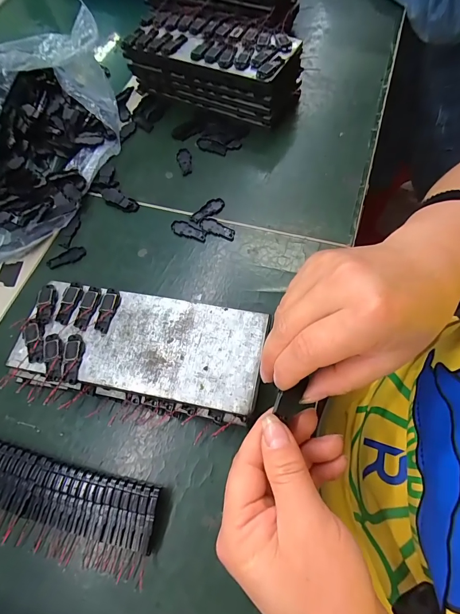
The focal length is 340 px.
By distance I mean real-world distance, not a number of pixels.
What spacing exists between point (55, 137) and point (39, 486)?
15.40 inches

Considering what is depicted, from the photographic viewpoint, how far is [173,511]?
0.24m

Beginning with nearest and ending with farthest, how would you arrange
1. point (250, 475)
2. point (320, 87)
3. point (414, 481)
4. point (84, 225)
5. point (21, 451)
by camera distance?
1. point (250, 475)
2. point (414, 481)
3. point (21, 451)
4. point (84, 225)
5. point (320, 87)

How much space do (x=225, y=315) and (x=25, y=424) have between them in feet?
0.61

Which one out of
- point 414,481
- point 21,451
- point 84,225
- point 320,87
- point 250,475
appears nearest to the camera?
point 250,475

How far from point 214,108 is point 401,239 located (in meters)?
0.31

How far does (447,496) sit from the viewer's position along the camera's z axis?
19.4 cm

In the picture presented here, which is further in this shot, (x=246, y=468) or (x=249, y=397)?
(x=249, y=397)

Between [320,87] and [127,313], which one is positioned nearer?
[127,313]

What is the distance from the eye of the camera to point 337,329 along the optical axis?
0.16 m

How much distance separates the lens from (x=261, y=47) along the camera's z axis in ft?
1.20

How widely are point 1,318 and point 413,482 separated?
37.1 centimetres

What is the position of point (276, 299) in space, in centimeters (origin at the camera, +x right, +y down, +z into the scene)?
(4.1, -0.6, 29.9)

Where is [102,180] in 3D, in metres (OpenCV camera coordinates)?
(-0.142, -0.142, 0.377)

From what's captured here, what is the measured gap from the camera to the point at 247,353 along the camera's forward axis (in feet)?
0.83

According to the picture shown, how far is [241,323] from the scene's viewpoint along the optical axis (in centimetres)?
26.5

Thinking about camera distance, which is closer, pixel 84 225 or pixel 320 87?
pixel 84 225

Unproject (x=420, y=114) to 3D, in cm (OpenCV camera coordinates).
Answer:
(36.9, -37.4, 65.5)

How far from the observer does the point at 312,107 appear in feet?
1.36

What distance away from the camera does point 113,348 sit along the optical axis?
0.871 feet

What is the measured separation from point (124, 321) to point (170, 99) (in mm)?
326

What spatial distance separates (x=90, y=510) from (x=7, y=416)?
11.2 centimetres

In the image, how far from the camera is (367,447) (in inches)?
11.46
